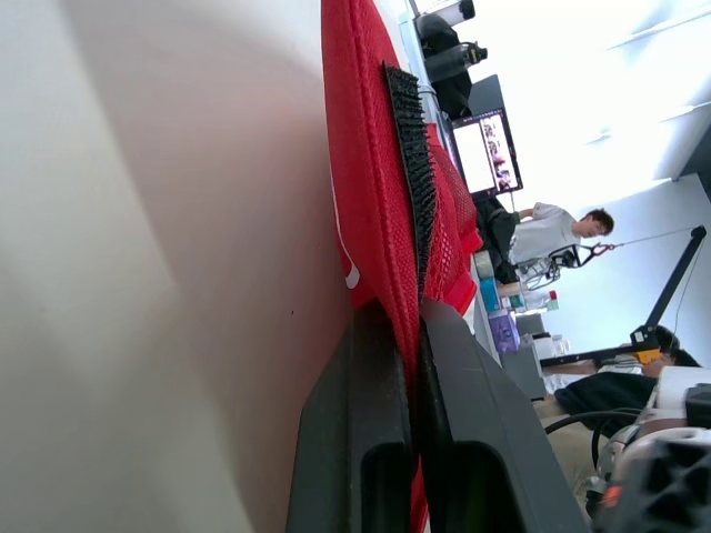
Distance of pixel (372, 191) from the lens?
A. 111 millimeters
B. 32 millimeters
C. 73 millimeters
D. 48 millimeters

C.

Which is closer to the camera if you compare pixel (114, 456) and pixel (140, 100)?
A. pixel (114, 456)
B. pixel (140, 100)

A.

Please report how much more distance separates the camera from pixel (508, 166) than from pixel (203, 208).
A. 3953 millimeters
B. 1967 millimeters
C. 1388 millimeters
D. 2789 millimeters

C.

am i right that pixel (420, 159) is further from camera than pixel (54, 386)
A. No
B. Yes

B.

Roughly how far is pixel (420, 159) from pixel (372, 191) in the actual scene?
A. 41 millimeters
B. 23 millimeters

B.

